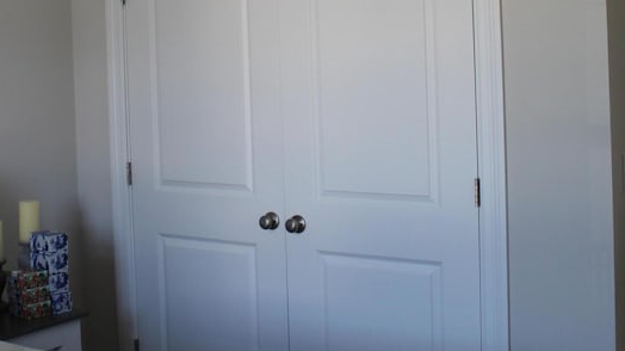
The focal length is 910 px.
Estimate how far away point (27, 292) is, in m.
3.094
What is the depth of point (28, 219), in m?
3.287
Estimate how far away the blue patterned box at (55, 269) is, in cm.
316.0
